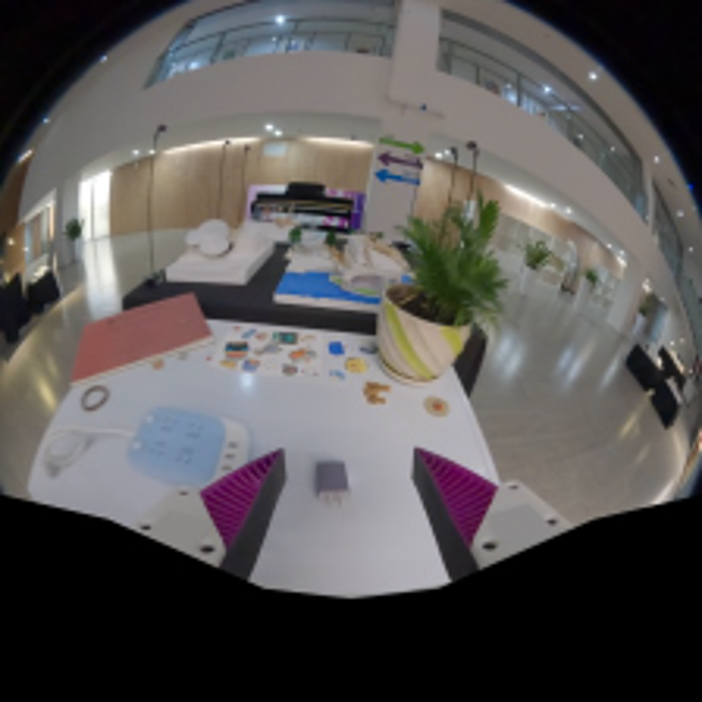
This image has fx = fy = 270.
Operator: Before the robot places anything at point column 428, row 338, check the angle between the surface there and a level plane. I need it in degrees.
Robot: 86 deg
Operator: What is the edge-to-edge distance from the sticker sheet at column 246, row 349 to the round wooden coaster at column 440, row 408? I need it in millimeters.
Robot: 196 millimetres
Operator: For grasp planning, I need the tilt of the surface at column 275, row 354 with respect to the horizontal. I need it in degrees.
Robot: 2 deg
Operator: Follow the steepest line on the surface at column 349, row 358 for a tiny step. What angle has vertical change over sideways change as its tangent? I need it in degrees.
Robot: 1 deg
